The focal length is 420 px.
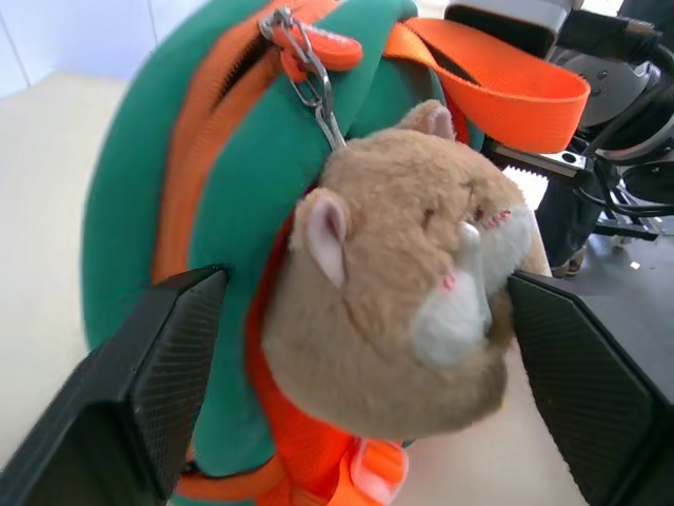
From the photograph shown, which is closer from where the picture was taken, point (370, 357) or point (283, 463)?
point (370, 357)

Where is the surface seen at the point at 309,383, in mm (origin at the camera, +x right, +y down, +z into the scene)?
(-7, 30, 98)

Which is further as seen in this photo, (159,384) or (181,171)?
(181,171)

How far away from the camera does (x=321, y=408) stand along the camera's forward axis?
3.85 inches

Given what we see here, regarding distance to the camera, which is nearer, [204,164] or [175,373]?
[175,373]

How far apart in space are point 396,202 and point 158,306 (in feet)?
0.172

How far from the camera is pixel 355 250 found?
0.089 meters

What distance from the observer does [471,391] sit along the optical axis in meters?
0.087

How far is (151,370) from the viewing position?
0.198 ft

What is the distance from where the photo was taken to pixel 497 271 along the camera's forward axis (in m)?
0.096

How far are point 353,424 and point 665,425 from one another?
2.31 inches

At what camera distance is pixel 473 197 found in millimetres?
95

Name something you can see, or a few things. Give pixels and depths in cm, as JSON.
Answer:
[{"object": "small metal clip", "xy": [304, 70], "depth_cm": 10.1}, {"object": "white muzzle", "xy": [444, 325], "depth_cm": 8.5}]

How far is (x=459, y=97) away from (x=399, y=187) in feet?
0.219

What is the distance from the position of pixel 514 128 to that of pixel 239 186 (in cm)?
9.4

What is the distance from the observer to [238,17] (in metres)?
0.115

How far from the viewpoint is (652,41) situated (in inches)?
7.33

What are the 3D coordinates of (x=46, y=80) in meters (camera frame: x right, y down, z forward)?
(-0.485, -0.291, 0.685)
